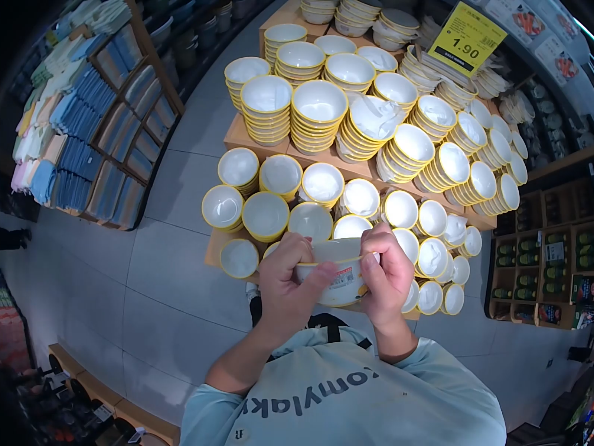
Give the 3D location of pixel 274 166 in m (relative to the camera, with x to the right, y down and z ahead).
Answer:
(-0.067, -0.163, 0.640)

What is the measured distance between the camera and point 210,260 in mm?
746

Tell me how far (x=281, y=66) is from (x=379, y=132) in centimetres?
29.0

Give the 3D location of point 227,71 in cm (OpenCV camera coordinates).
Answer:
(-19.0, -39.5, 47.7)

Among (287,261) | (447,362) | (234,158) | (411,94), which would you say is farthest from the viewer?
(234,158)

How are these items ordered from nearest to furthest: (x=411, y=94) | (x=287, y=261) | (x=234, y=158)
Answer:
(x=287, y=261), (x=411, y=94), (x=234, y=158)

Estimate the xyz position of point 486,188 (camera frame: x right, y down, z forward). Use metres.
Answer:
(0.565, -0.118, 0.505)

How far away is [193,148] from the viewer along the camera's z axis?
175.0 centimetres

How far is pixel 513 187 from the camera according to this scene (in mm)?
490

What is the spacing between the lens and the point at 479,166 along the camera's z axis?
1.665 ft

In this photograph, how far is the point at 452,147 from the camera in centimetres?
48.8

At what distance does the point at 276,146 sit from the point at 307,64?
24.8cm

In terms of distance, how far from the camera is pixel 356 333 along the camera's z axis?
53.7 cm

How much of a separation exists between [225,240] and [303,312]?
0.556 metres

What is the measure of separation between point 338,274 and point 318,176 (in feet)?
1.494

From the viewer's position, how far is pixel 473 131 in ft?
1.610

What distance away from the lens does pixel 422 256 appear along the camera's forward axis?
2.040 feet

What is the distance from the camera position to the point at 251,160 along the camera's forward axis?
2.183 ft

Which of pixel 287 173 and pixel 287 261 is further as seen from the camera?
pixel 287 173

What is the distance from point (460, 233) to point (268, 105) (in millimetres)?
745

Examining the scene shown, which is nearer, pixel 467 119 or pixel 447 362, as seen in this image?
pixel 447 362

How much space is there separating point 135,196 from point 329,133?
1.584 meters
